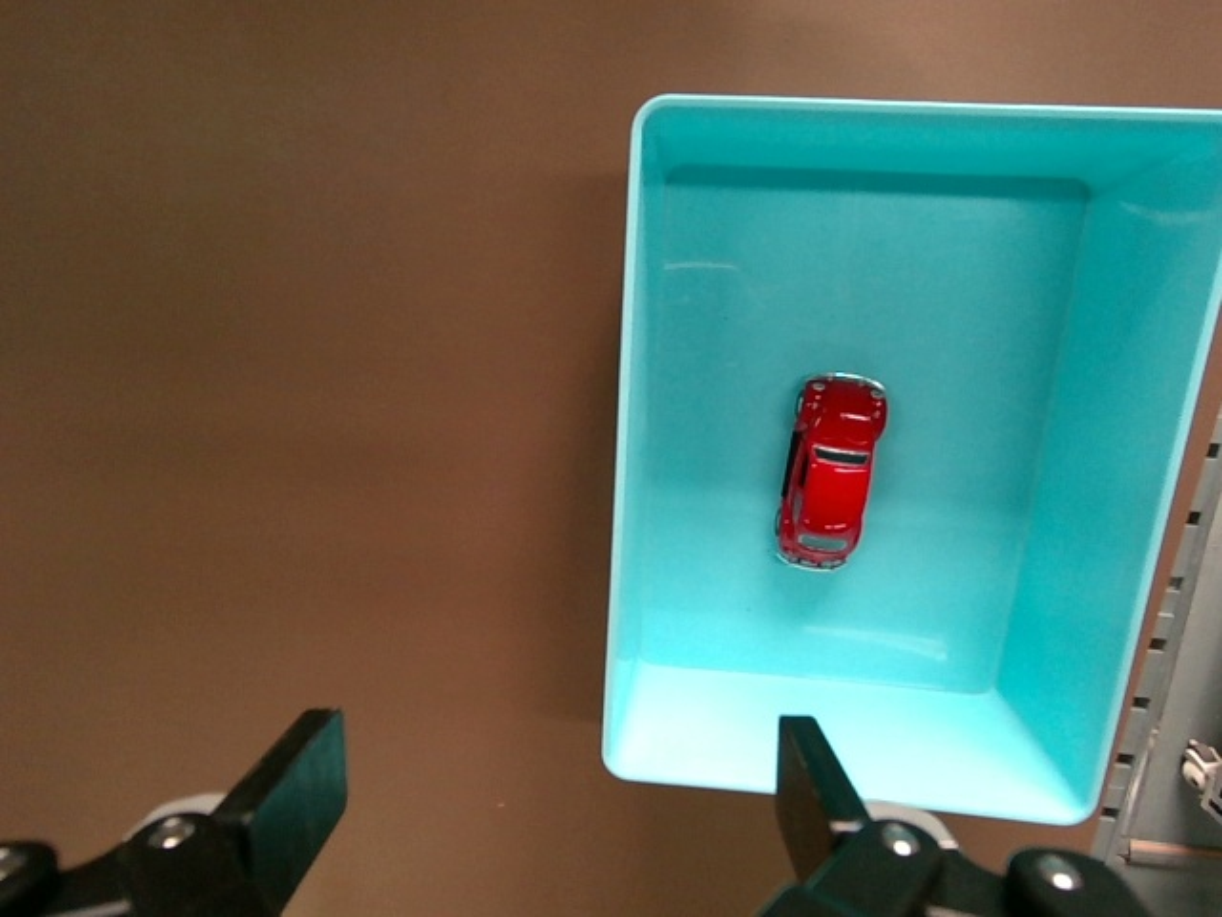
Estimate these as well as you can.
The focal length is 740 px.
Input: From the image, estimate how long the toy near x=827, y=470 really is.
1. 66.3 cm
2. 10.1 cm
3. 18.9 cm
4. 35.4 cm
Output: 2.
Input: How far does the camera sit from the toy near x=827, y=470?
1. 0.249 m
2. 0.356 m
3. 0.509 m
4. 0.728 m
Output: 2.
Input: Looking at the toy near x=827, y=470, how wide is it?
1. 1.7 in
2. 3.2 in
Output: 1.
